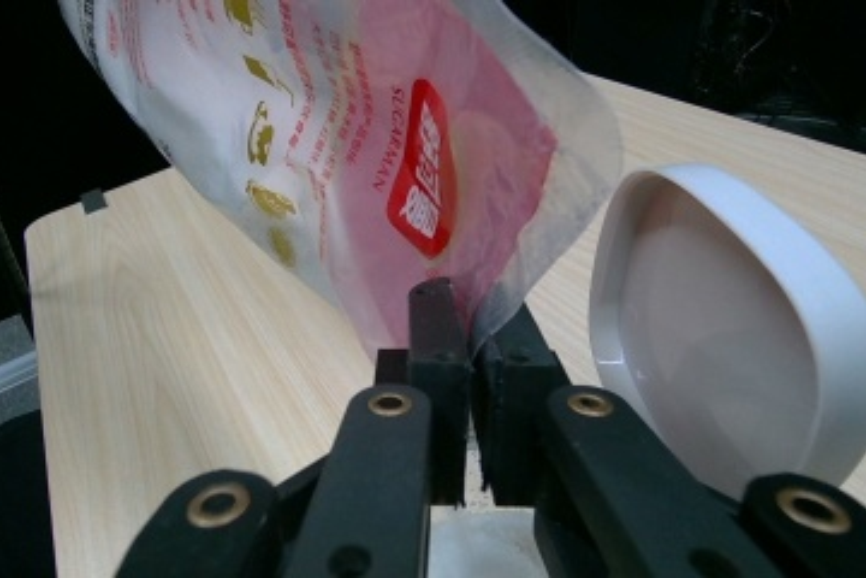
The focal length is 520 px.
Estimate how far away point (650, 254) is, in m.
0.139
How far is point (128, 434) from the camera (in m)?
0.303
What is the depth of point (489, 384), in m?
0.081
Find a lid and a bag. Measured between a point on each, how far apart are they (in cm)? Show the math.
Lid: at (684, 314), depth ≈ 12.7 cm
Bag: at (386, 128), depth ≈ 13.3 cm
Gap in the image plane ≈ 8.7 cm
Depth gap = 13.3 - 12.7 = 0.6 cm
Total distance = sqrt(gap in the image plane^2 + depth gap^2) = sqrt(8.7^2 + 0.6^2) = 8.7 cm
